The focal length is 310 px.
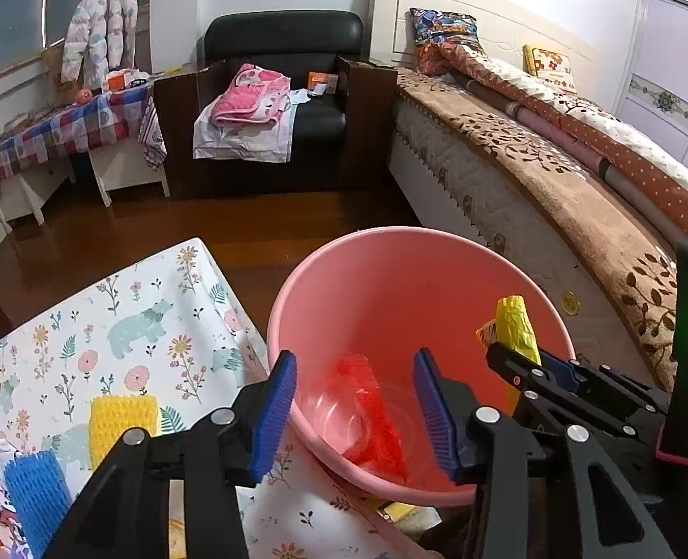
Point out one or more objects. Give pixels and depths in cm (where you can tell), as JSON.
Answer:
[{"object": "crinkly red foil wrapper", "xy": [368, 417]}, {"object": "smooth round pink plastic basin", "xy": [360, 259], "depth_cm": 26.9}]

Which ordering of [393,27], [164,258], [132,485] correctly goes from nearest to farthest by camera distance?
[132,485]
[164,258]
[393,27]

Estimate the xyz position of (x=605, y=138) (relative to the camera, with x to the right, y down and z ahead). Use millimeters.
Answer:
(584, -320, 466)

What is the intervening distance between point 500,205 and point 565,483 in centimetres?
63.4

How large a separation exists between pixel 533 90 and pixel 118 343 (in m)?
1.08

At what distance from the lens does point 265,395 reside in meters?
0.09

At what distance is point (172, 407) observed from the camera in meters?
0.18

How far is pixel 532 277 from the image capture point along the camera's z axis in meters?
0.51

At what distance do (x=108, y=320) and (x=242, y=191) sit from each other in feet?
3.55

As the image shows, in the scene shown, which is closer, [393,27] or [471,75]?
[471,75]

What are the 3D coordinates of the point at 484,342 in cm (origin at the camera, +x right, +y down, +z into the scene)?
(9.7, 4.4, 20.0)

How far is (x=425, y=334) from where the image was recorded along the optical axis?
1.103 ft

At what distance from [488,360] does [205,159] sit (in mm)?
1211

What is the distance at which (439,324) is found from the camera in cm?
32.3

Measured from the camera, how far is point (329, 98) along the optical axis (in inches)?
45.10

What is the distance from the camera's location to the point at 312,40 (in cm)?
119.4

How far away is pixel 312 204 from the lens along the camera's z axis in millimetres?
1212

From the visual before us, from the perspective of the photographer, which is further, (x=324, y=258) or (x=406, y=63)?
(x=406, y=63)
